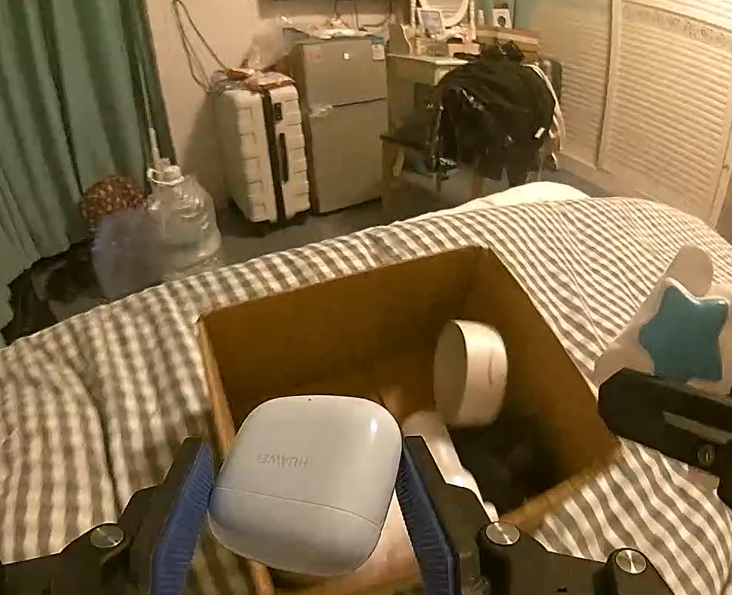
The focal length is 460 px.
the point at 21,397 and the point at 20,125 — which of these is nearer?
the point at 21,397

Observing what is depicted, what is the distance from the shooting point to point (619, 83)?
213.9cm

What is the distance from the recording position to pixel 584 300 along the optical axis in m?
0.490

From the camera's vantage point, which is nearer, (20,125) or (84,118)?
(20,125)

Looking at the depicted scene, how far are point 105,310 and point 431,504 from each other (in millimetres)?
450

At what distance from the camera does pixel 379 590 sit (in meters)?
0.196

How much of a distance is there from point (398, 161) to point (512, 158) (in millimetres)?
483

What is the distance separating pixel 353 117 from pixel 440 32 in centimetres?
78.7

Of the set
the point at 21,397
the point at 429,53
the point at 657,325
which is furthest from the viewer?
the point at 429,53

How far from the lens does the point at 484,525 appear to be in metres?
0.080

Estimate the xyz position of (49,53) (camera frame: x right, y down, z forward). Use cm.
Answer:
(-135.5, -115.2, 146.8)

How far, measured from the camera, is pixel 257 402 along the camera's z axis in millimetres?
356

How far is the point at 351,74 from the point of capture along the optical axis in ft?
5.985

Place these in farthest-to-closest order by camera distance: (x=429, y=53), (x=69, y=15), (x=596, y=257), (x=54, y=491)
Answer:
(x=429, y=53) → (x=69, y=15) → (x=596, y=257) → (x=54, y=491)

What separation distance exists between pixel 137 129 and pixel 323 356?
6.673 ft

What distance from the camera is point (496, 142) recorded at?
53.63 inches

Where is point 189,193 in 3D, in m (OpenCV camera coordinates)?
(-0.613, -0.378, 1.503)

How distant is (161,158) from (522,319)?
208.5 centimetres

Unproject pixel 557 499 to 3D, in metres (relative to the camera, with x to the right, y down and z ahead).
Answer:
(0.106, 0.104, 0.211)

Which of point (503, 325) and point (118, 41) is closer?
point (503, 325)

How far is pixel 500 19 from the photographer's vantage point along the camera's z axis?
2.360 meters

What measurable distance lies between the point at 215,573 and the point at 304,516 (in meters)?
0.214

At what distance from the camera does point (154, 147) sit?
1.924 meters
